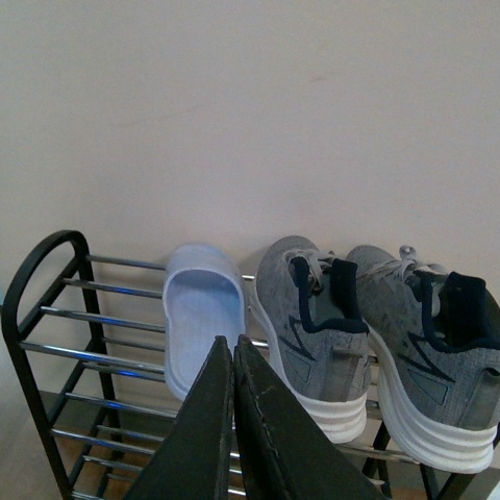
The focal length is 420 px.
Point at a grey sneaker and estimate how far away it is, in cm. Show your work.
Pixel: (441, 388)
Edge pixels: (426, 265), (473, 472)
Span in pixels = √((473 - 426)² + (472 - 265)²) = 212 px
Real span ≈ 16.7 cm
Depth = focal length · real span / span in pixels = 420 · 16.7 / 212 = 33.1 cm
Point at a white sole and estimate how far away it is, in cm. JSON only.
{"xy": [443, 447], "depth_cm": 30.9}
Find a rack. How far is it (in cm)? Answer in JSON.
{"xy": [109, 421], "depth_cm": 73.1}
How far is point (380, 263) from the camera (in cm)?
43.7
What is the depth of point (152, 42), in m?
0.433
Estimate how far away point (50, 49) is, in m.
0.456
